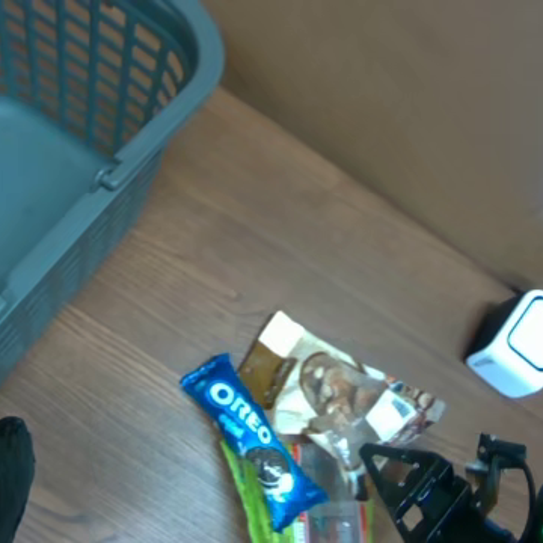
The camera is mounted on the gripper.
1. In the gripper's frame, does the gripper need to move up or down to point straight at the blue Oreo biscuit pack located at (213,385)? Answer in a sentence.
For pointing at the blue Oreo biscuit pack located at (213,385), the required vertical shift in the end effector's frame is down.
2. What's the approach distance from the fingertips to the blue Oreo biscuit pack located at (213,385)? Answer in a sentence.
The approach-axis offset between the TCP and the blue Oreo biscuit pack located at (213,385) is 350 millimetres.
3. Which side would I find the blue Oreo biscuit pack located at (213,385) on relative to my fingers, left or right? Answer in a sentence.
Relative to the end effector, the blue Oreo biscuit pack located at (213,385) falls on the left.
